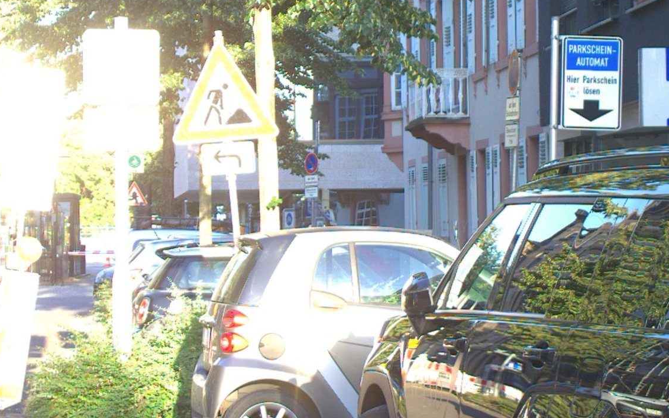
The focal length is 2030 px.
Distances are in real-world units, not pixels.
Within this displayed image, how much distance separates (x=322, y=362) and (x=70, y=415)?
4049 millimetres

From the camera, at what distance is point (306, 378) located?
1218 centimetres

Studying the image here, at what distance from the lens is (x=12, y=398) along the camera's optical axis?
64.2 ft

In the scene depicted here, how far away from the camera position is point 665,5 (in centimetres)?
2454

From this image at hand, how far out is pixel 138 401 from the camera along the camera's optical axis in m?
15.0

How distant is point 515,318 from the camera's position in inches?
298

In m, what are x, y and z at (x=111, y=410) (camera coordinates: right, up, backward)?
(-1.68, -1.51, -15.24)

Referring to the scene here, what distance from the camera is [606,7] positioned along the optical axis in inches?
1100

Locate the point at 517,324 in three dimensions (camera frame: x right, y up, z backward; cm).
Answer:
(65, -41, -717)

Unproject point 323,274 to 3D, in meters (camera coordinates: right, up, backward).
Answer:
(-0.07, -0.40, -12.34)

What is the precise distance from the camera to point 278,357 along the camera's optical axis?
12.2m

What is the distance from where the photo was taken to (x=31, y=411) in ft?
59.3

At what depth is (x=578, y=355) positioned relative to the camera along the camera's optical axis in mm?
6139
